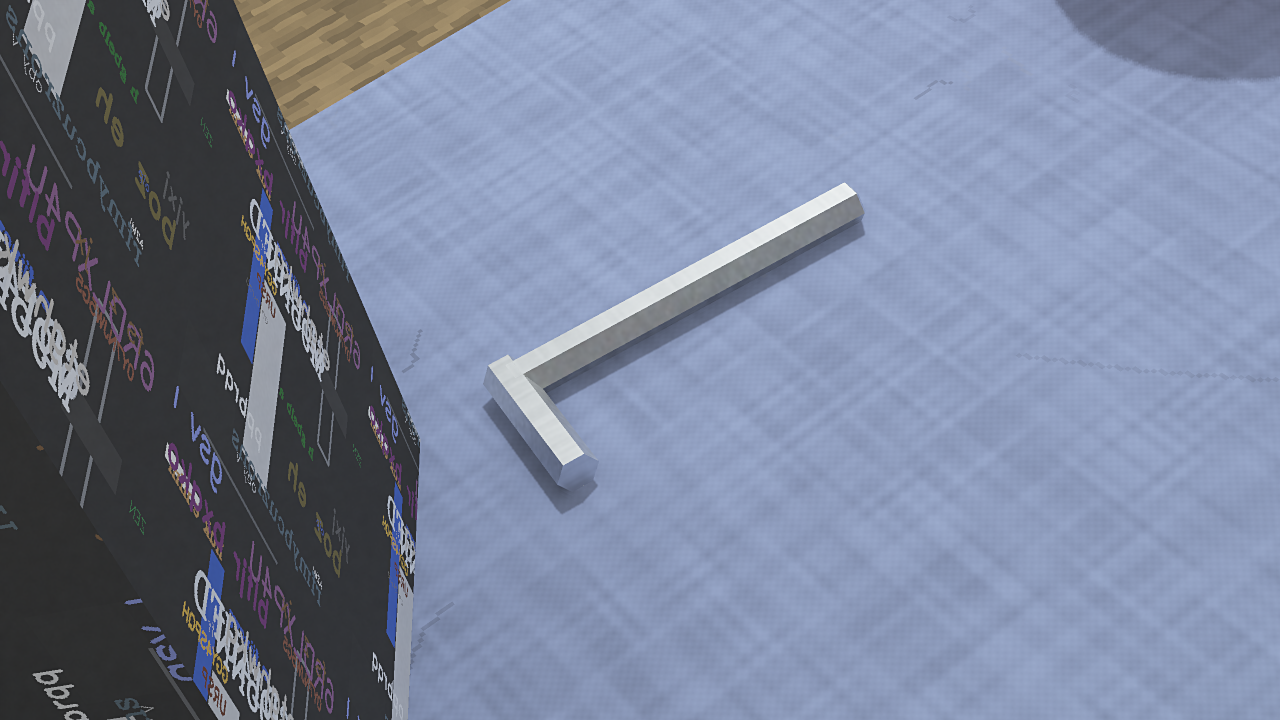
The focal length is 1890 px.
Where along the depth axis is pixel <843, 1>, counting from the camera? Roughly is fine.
349 millimetres
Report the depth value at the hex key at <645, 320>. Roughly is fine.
295 millimetres
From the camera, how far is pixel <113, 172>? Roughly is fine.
183 millimetres
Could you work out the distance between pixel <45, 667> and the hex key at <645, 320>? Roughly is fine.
134 millimetres
